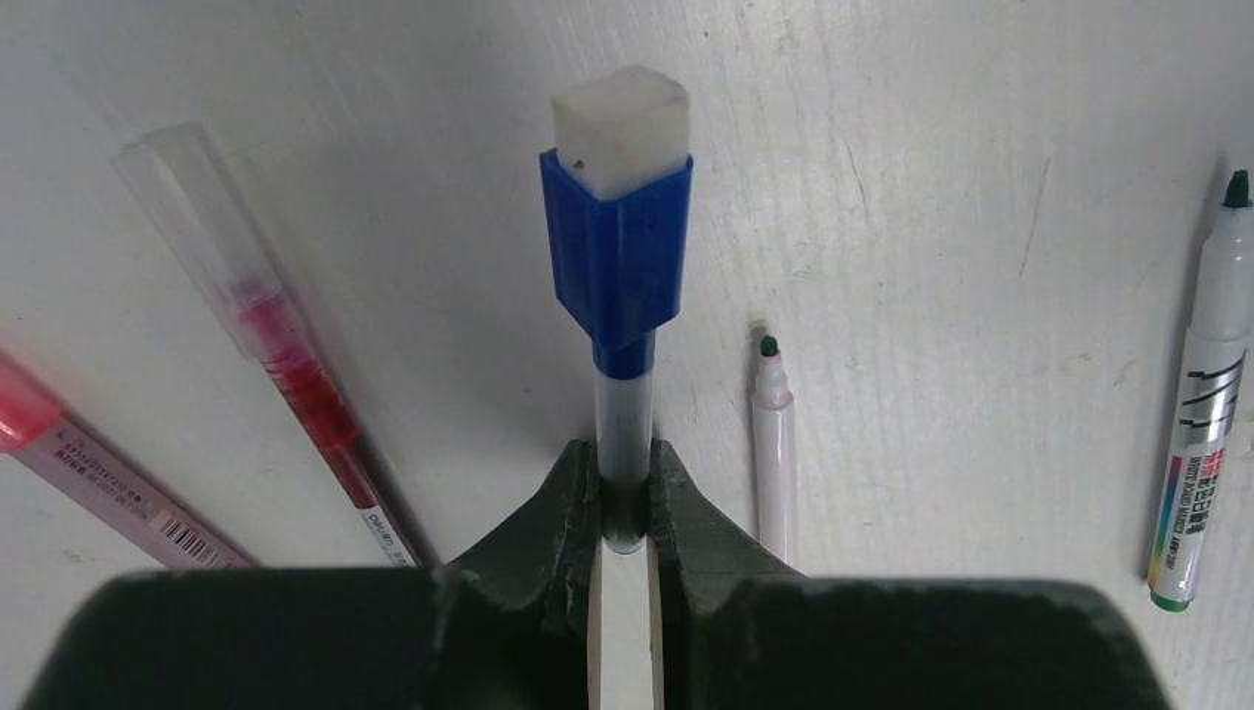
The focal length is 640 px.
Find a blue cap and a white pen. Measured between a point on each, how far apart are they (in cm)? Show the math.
Blue cap: pixel (615, 237), depth ≈ 7.3 cm
White pen: pixel (772, 398), depth ≈ 13.9 cm
Offset across the image ≈ 3.9 cm
Depth offset = 13.9 − 7.3 = 6.6 cm
Straight-line distance = √(offset across the image² + depth offset²) = √(3.9² + 6.6²) = 7.7 cm
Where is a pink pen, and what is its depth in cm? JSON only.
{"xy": [45, 440], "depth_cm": 13.4}
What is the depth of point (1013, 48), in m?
0.106
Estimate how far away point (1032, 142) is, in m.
0.115
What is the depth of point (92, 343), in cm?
12.8
